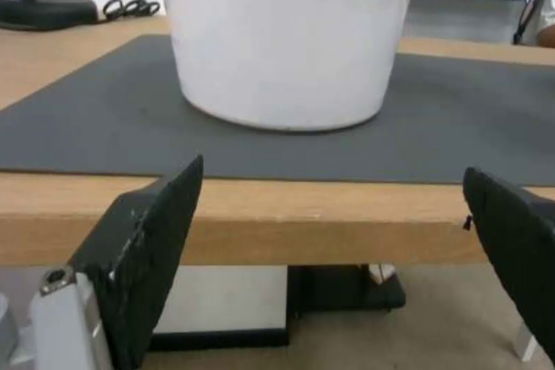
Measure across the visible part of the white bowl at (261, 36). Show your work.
Actual size ≈ 18.3 cm
Edge pixels: (172, 27), (395, 50)
Size in the image = √((395 - 172)² + (50 - 27)²) = 224 px
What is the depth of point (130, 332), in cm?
8.2
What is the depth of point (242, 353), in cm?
107.3
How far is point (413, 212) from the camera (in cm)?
21.2
